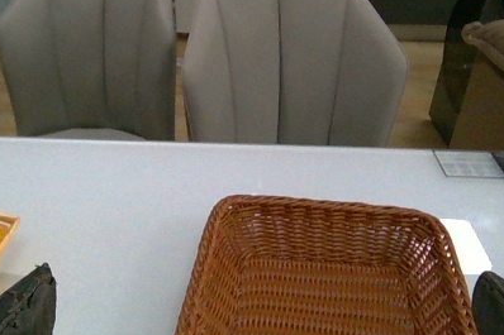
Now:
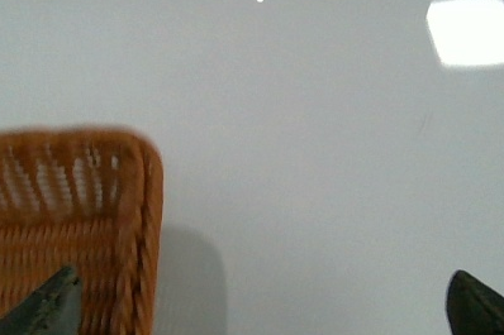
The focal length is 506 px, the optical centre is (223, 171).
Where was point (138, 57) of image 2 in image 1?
[212, 188]
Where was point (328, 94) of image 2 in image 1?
hidden
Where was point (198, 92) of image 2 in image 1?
hidden
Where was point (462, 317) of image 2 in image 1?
on the gripper
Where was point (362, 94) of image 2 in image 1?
hidden
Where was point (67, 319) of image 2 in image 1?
on the gripper
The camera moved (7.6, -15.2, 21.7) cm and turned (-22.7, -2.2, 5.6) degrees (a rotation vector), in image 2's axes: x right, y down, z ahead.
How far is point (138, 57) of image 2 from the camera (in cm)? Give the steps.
Same point in image 1: (212, 188)
Lens distortion: small
Without the rotation = (212, 188) rotated by (22.7, 2.2, -5.6) degrees = (223, -21)
Disparity in x = 223 - 138 = 85 px
Pixels from centre = 223 - 223 = 0 px
Depth = (focal length * move right - pixels from centre * move ahead) / disparity = (506 * 7.6 - 0 * 21.7) / 85 = (3845.6 - 0) / 85 = 3845.6 / 85 = 45.2 cm
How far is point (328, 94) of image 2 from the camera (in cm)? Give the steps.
Same point in image 1: hidden, so can't triangulate
Estimated depth ≈ 40.9 cm
